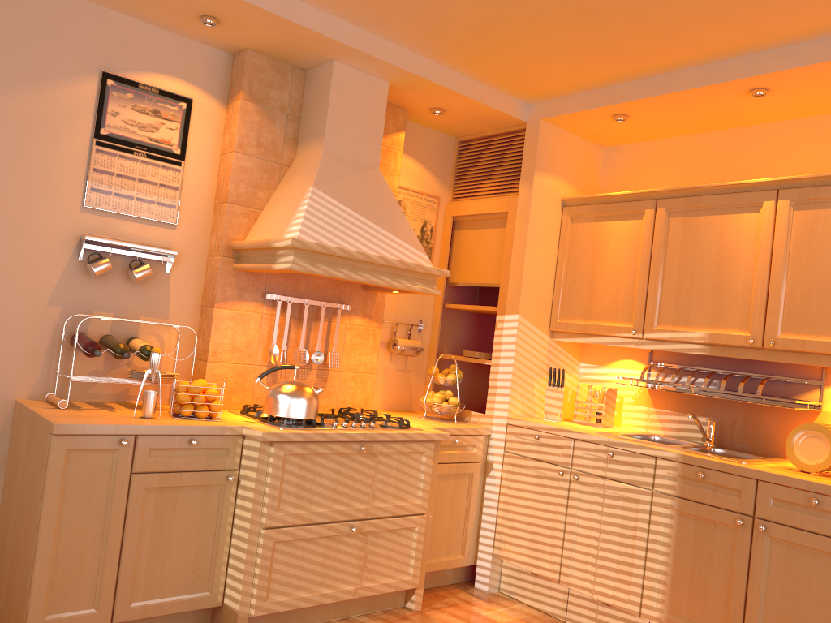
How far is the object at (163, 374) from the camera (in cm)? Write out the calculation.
Endpoints: (127, 372), (178, 376)
Real size: about 22.9 cm
Size in pixels = sqrt((178 - 127)^2 + (376 - 372)^2) = 51 px
Focal length: about 720 px
Distance = focal length * real size / size in pixels = 720 * 22.9 / 51 = 323.3 cm
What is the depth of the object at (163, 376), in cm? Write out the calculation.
Endpoints: (127, 373), (178, 377)
Real size: about 22.8 cm
Size in pixels = sqrt((178 - 127)^2 + (377 - 373)^2) = 51 px
Distance = focal length * real size / size in pixels = 720 * 22.8 / 51 = 321.9 cm
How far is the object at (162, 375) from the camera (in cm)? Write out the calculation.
Endpoints: (127, 373), (179, 376)
Real size: about 23.1 cm
Size in pixels = sqrt((179 - 127)^2 + (376 - 373)^2) = 52 px
Distance = focal length * real size / size in pixels = 720 * 23.1 / 52 = 319.8 cm
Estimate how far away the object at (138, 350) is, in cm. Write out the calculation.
Endpoints: (127, 340), (151, 354)
Real size: about 12.1 cm
Size in pixels = sqrt((151 - 127)^2 + (354 - 340)^2) = 28 px
Distance = focal length * real size / size in pixels = 720 * 12.1 / 28 = 311.1 cm
